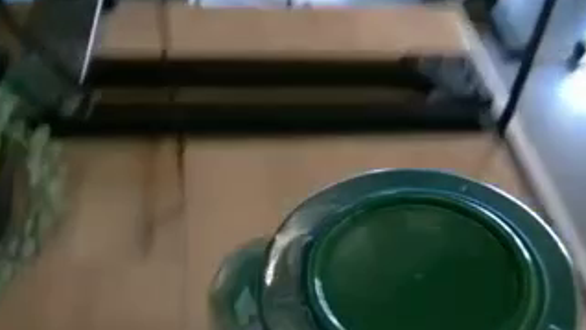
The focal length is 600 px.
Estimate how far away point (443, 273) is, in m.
0.083
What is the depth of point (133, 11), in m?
0.507
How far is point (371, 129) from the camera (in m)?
0.428
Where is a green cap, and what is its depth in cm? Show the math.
Position in the image: (424, 282)
Endpoints: (308, 286), (540, 286)
Span in pixels = 540 - 308 = 232 px
True span ≈ 3.1 cm
Depth = focal length · true span / span in pixels = 600 · 3.1 / 232 = 8.0 cm
